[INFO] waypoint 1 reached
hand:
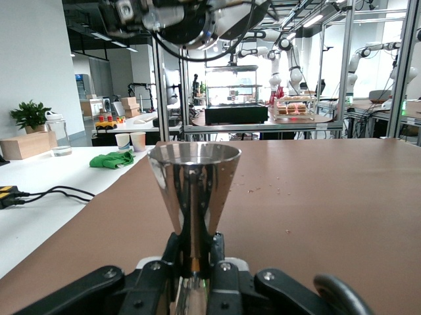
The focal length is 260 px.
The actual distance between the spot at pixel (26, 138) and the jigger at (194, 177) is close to 4.6 feet.
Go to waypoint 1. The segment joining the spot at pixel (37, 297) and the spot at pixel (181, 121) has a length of 6.0 feet.
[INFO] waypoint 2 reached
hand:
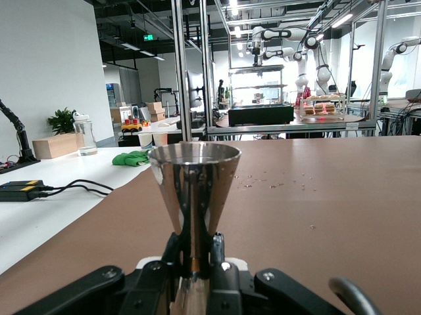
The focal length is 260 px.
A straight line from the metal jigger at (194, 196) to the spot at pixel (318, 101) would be 7.1 feet long.
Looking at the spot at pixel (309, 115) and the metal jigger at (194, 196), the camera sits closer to the metal jigger at (194, 196).
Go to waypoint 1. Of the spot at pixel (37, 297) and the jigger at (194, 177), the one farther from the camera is the spot at pixel (37, 297).
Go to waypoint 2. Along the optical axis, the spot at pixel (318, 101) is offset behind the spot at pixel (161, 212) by 4.9 feet.
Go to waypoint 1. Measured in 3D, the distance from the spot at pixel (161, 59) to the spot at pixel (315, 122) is 4.0 feet.
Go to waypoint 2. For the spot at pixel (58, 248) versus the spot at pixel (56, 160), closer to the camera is the spot at pixel (58, 248).
